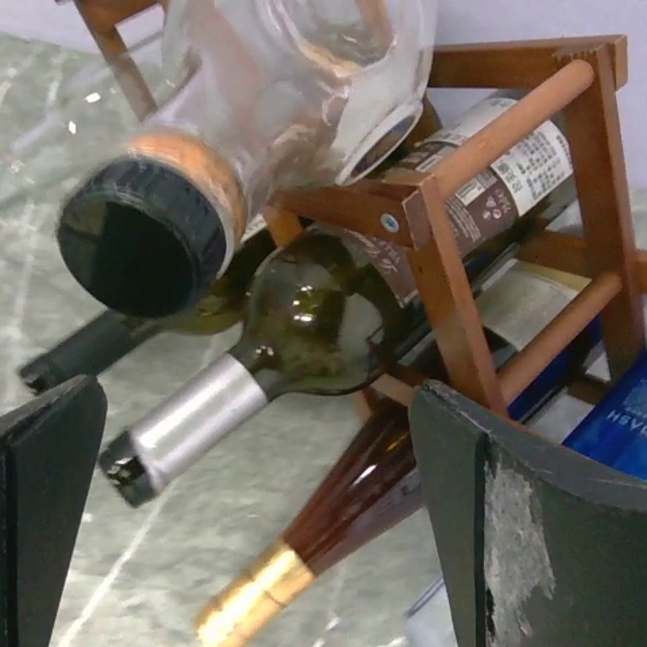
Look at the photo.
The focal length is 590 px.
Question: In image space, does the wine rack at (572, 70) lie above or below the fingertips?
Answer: above

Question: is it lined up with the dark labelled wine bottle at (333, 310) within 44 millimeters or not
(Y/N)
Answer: N

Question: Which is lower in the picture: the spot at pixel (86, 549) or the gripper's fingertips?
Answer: the spot at pixel (86, 549)

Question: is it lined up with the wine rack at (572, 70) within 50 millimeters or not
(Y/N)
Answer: N

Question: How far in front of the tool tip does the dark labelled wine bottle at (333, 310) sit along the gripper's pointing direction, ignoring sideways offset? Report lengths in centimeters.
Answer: 7.9 centimeters

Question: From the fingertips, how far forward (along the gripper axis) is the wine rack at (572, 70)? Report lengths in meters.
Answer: 0.143 meters

